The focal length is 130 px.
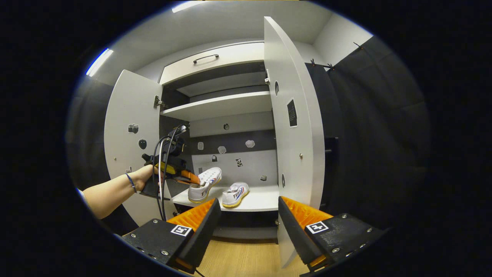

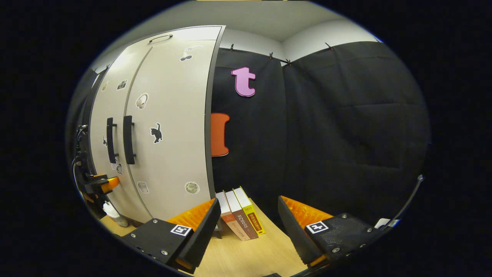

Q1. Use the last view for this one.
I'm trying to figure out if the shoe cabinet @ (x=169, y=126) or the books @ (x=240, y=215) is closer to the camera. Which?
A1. The shoe cabinet.

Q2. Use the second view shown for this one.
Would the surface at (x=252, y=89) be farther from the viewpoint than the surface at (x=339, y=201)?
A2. Yes.

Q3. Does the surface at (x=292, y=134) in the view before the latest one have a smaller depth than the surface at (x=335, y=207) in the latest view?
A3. Yes.

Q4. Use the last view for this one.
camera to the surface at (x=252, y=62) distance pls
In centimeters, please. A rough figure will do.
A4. 84 centimetres.

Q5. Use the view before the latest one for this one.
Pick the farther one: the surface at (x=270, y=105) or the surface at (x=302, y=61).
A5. The surface at (x=270, y=105).

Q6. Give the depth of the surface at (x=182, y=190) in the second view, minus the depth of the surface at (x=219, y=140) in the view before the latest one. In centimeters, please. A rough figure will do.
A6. -41 centimetres.

